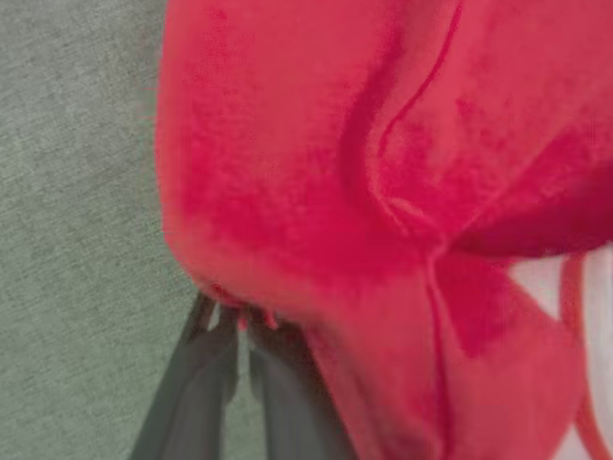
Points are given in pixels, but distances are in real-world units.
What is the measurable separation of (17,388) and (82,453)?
2.8 centimetres

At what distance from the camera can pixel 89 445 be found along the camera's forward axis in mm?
130

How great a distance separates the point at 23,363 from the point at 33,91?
3.17 inches

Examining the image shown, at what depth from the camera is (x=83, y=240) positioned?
0.397 ft

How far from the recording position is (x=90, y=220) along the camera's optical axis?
12.1 cm

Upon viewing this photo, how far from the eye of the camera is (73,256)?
121 mm

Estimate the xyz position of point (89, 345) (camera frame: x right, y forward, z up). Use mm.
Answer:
(-64, 125, -34)

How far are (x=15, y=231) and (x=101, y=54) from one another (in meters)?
0.057

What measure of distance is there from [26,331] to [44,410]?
25 mm

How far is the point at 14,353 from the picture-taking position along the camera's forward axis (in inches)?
4.80

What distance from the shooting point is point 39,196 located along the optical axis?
0.118 meters

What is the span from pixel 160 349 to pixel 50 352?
3.2 centimetres

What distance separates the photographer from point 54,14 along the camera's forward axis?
0.114m

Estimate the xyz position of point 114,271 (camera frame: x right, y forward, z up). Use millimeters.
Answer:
(-56, 124, -12)

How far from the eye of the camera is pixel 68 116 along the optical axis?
0.117m

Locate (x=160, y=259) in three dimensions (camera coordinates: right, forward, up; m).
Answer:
(-0.043, 0.125, -0.009)

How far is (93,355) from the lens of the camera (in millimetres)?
126
